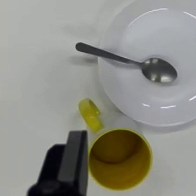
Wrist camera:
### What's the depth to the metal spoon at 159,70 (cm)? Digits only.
57.2

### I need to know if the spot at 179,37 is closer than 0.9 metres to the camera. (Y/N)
Y

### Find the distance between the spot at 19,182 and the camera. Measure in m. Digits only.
0.605

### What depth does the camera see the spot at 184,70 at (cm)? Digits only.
57.9

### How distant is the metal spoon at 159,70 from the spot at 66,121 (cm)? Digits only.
15.3

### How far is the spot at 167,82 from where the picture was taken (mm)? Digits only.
582

